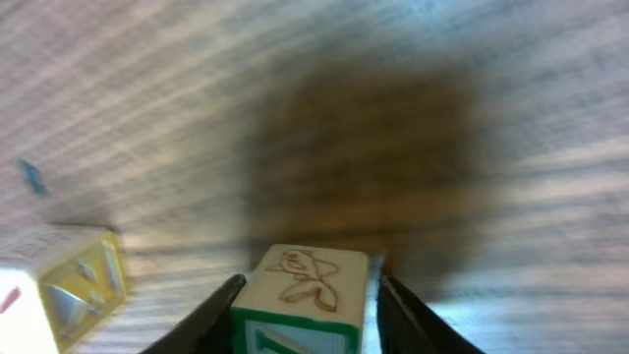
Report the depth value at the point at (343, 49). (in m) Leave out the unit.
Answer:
0.081
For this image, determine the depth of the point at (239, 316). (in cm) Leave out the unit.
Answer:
7.3
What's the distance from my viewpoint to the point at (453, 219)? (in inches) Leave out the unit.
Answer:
3.4
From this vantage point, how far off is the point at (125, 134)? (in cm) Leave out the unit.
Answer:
10.2
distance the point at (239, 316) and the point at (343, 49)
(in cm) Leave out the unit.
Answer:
7.0
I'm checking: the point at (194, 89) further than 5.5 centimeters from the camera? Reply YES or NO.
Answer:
YES
